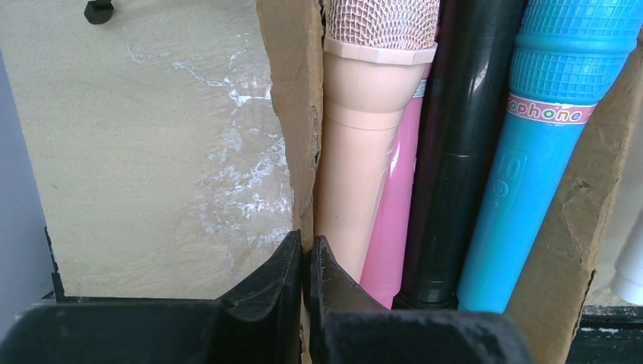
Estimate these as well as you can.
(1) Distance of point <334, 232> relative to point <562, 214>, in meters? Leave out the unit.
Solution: 0.131
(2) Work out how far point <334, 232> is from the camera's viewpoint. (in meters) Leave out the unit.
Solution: 0.167
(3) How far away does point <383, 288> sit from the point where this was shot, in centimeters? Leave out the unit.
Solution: 21.3
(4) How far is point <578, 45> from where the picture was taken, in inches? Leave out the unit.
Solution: 5.2
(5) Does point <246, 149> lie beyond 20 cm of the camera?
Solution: Yes.
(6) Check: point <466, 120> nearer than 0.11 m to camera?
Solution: No.
